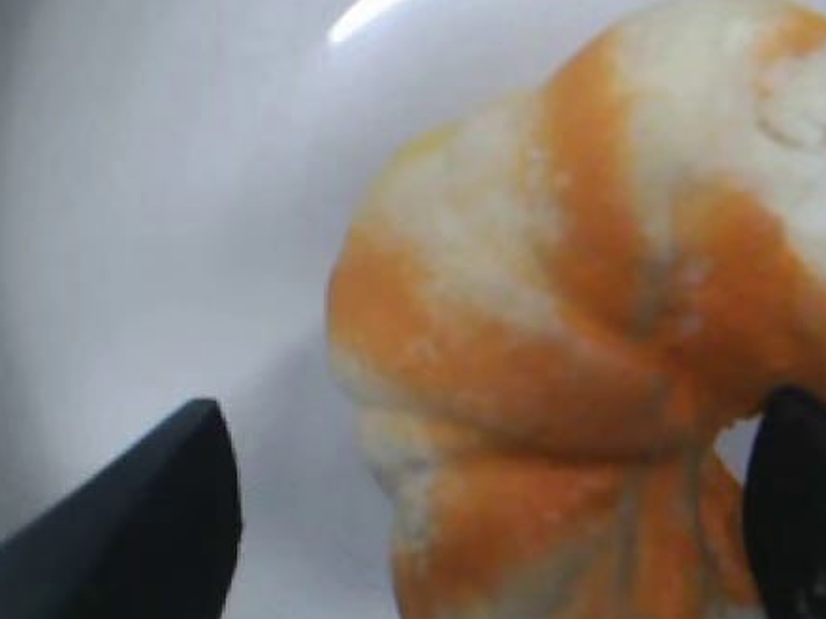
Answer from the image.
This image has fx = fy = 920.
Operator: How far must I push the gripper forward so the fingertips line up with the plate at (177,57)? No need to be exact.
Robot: 7 centimeters
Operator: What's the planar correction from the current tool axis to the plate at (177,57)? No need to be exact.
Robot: left 6 centimeters and up 4 centimeters
